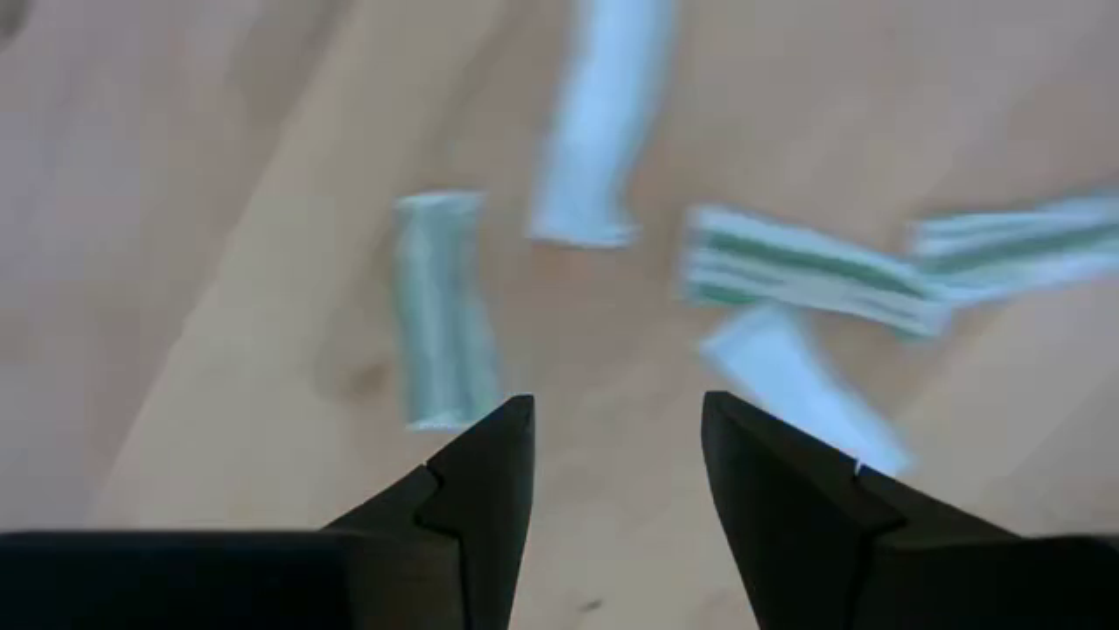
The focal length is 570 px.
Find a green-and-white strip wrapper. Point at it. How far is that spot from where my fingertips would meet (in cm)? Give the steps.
Where the fingertips would meet: at (616, 415), depth: about 10.9 cm
Green-and-white strip wrapper: at (444, 324), depth: about 20.6 cm
Forward = object depth - fingertip depth = 20.6 - 10.9 = 9.7 cm
Right of the fingertips: about -5.3 cm
Down from the fingertips: about -1.6 cm
Distance = sqrt(forward^2 + right^2 + down^2) = sqrt(9.7^2 + (-5.3)^2 + (-1.6)^2) = 11.2 cm
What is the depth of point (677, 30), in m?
0.177
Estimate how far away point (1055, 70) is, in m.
0.171
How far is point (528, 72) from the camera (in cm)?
18.3
